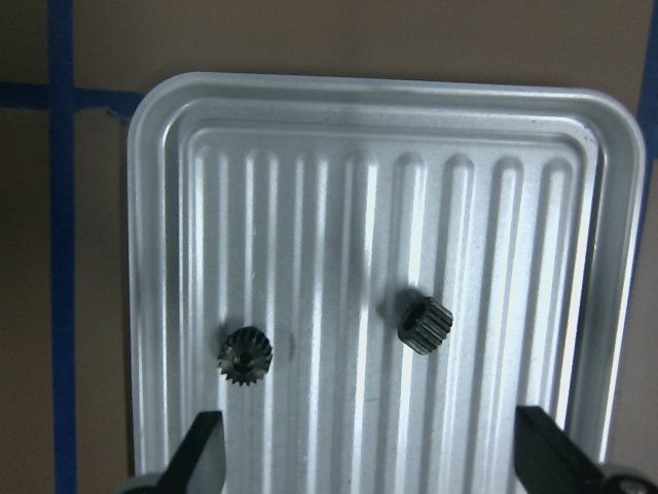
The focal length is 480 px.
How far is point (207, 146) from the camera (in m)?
0.193
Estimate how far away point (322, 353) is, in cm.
20.7
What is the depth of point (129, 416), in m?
0.212
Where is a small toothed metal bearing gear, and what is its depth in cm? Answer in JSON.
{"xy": [424, 329], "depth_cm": 18.9}
